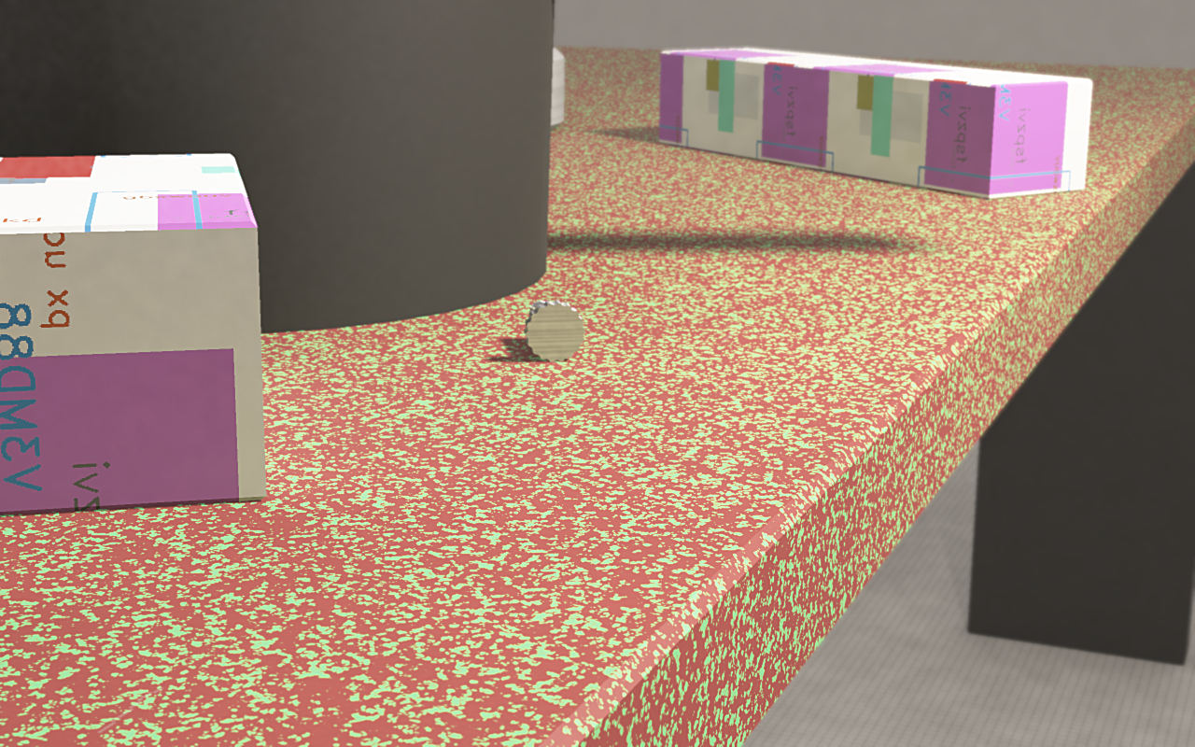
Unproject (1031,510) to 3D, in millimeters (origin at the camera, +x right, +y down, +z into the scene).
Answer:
(595, 188, 2488)

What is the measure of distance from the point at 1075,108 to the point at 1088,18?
3.982 m

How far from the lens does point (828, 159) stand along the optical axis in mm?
655

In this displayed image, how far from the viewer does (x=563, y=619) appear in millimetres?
227

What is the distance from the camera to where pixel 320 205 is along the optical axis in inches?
15.07

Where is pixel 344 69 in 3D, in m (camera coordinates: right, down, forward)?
(-0.053, -0.063, 0.378)

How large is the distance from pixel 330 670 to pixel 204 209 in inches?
3.58

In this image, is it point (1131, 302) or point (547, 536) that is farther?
point (1131, 302)

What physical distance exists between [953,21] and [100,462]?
13.581 feet

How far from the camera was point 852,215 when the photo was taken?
1.829 ft

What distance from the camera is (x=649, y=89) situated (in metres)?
1.002

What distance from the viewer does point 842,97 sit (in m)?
0.645

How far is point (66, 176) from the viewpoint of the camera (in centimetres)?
30.9

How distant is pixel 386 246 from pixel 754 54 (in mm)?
355

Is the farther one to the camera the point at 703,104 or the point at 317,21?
the point at 703,104

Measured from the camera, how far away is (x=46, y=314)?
25.8 cm

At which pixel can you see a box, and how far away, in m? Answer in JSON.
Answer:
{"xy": [881, 119], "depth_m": 0.629}

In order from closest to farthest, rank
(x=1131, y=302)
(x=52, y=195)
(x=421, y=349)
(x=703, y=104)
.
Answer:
(x=52, y=195), (x=421, y=349), (x=703, y=104), (x=1131, y=302)
